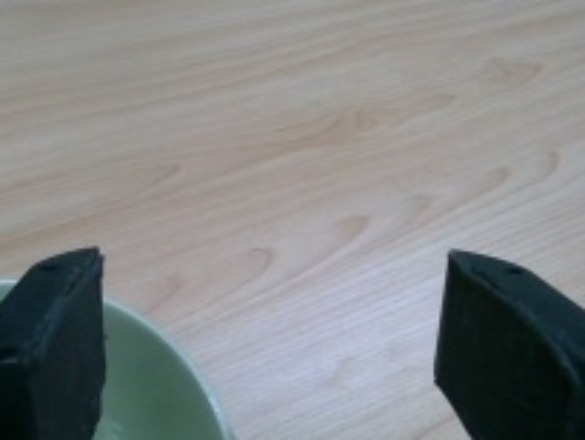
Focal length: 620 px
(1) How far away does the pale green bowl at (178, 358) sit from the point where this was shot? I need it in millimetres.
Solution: roughly 154 millimetres
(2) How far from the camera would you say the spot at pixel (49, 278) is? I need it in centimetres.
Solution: roughly 8.6 centimetres
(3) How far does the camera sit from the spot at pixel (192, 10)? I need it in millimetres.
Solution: roughly 385 millimetres
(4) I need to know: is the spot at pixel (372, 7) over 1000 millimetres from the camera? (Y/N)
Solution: N
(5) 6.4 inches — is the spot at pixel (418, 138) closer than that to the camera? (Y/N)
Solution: N
